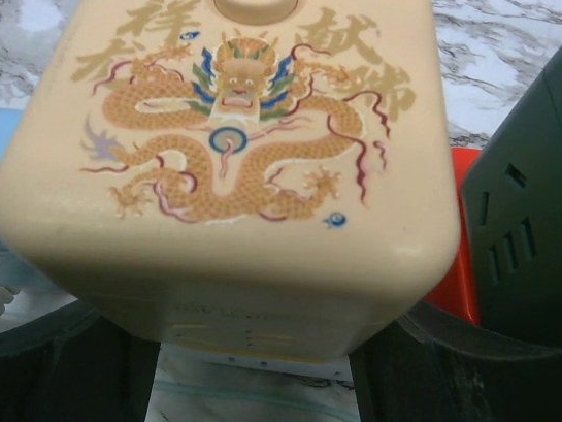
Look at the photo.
**Find the distance between the cream dragon plug at column 237, row 162 and the camera.**
Seen from the camera, the cream dragon plug at column 237, row 162 lies at a depth of 5.7 centimeters.

**Figure out whether the surface at column 498, row 241 or the surface at column 289, row 100 is nearer the camera.**
Between the surface at column 289, row 100 and the surface at column 498, row 241, the lens is nearest to the surface at column 289, row 100.

**Compare the surface at column 302, row 76 with the surface at column 499, row 293: which one is closer to the camera?**
Checking the surface at column 302, row 76 against the surface at column 499, row 293, the one with less depth is the surface at column 302, row 76.

**What's the depth of the surface at column 205, row 318 in this frame?**
The range from the camera to the surface at column 205, row 318 is 7.7 centimeters.

